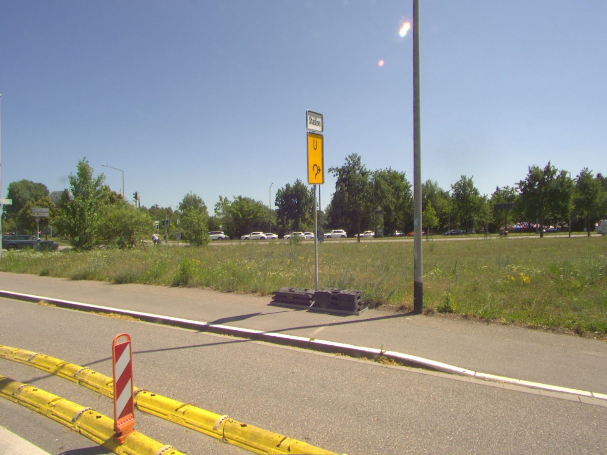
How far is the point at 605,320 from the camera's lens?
566 centimetres

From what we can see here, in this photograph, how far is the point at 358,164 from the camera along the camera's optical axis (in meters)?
46.9

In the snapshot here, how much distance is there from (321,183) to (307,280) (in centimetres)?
278

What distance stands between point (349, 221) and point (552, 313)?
236ft

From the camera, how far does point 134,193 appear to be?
43.2 meters

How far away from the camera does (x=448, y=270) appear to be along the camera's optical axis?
1213 centimetres

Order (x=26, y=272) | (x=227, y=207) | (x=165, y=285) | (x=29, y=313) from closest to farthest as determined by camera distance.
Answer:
(x=29, y=313), (x=165, y=285), (x=26, y=272), (x=227, y=207)

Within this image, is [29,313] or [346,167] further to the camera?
[346,167]

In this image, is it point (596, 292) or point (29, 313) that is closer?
point (29, 313)

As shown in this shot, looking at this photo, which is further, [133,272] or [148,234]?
[148,234]

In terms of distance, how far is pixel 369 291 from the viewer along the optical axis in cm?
727

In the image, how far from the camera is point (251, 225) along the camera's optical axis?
246ft

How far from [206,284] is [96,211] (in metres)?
19.9

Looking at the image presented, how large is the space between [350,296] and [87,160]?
24.4 m

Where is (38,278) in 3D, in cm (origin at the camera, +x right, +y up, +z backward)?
(-860, -160, -1183)

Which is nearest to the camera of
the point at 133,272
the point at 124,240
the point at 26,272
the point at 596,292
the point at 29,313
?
the point at 29,313

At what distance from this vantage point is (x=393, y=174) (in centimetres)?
7371

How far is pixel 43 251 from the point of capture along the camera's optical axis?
2020cm

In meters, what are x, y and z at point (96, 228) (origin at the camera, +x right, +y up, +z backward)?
(-13.84, -0.04, -24.44)

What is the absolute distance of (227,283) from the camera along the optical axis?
906cm

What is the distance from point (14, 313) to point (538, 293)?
10107mm

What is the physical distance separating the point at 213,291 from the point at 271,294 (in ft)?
5.37

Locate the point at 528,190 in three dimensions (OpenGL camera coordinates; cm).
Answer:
(3328, 519, -5634)
